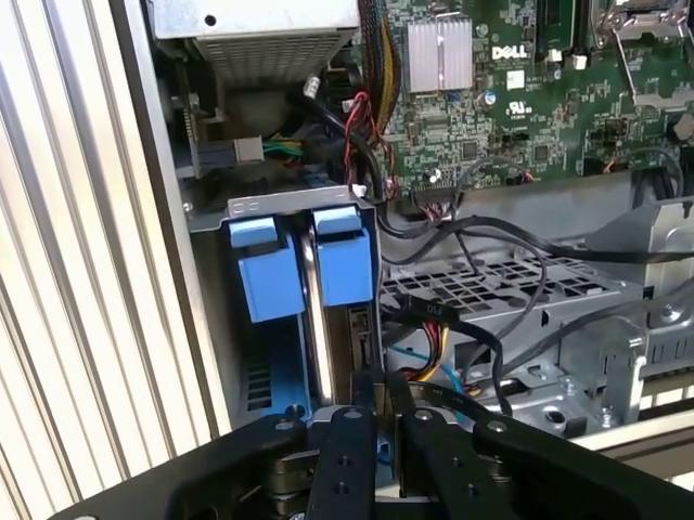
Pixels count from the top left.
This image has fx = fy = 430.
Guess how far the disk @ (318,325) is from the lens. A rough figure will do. 18 cm
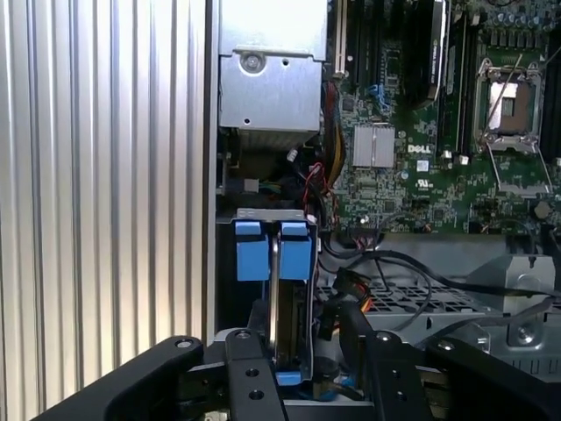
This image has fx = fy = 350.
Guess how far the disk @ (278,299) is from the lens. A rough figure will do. 24 cm
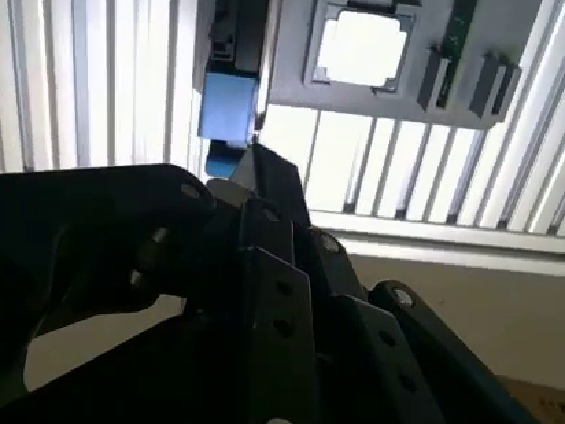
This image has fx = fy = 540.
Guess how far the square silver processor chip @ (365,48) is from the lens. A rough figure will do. 33 cm
